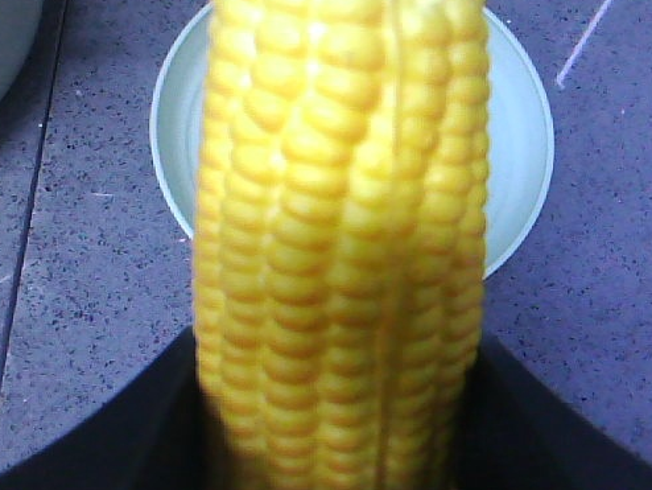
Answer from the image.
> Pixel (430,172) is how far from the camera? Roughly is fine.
8 centimetres
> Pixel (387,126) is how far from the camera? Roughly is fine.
8 centimetres
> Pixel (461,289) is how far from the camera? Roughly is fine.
9 centimetres
